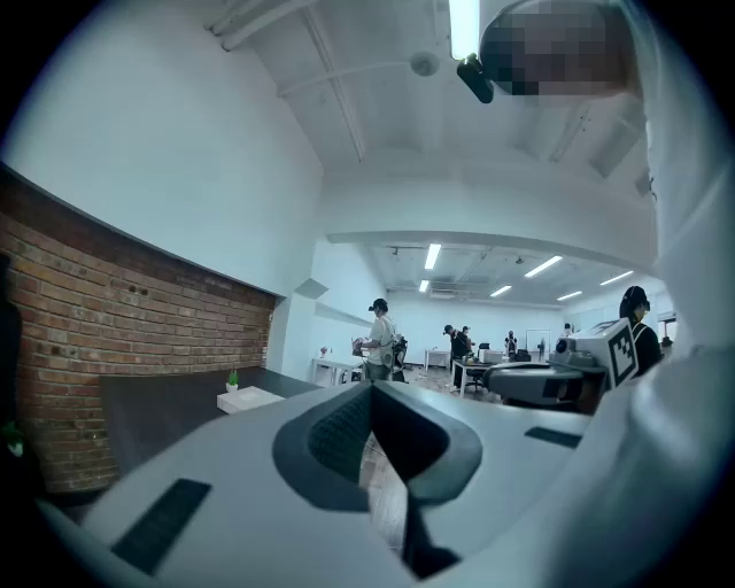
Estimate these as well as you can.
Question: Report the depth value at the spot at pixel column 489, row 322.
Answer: approx. 507 cm

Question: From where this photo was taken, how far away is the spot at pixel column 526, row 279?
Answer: approx. 401 cm

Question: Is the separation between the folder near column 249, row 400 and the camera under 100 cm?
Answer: yes

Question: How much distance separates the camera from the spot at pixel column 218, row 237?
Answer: approx. 84 cm

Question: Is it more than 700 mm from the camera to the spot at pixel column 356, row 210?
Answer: yes

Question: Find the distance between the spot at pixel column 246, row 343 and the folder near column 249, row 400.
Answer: approx. 75 cm

